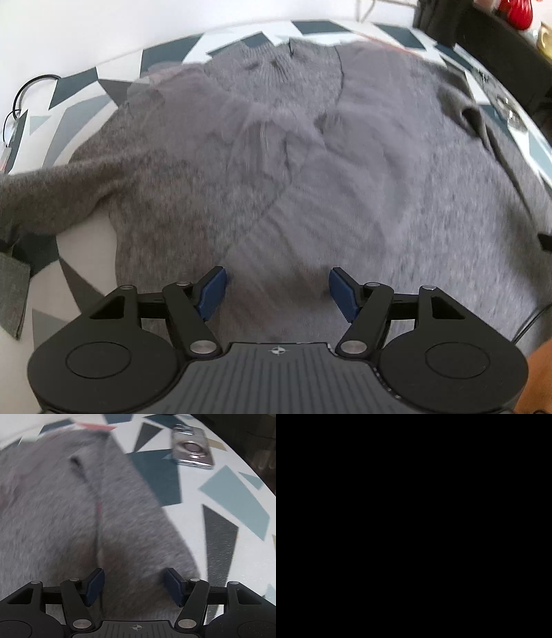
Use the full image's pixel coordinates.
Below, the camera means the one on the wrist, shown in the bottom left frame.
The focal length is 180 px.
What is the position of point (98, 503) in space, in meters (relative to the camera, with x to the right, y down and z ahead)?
(-0.051, -0.028, 0.222)

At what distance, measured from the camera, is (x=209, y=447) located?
13.25 inches

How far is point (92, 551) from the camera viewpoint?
7.32 inches

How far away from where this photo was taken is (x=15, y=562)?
0.17m

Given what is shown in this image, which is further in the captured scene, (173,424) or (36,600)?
(173,424)

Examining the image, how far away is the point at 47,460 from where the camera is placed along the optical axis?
280 mm

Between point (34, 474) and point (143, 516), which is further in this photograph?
point (34, 474)

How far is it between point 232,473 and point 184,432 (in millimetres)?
147

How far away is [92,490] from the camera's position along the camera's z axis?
236 millimetres

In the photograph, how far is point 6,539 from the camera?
19.2 cm

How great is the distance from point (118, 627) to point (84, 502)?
0.634 ft

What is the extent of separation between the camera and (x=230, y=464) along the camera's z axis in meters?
0.30

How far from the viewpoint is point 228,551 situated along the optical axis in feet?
0.64

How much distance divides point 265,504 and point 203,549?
0.16m

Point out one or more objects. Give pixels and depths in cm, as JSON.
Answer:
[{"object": "table", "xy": [227, 482], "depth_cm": 27.1}, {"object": "sweater", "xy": [35, 518], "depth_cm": 21.2}, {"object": "dark cabinet", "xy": [250, 415], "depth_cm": 27.7}, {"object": "phone", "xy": [192, 446], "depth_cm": 31.2}]

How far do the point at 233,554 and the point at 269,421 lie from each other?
32.7 centimetres

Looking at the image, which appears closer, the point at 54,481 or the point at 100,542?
the point at 100,542

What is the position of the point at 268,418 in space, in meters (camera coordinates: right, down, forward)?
(0.282, -0.234, 0.251)
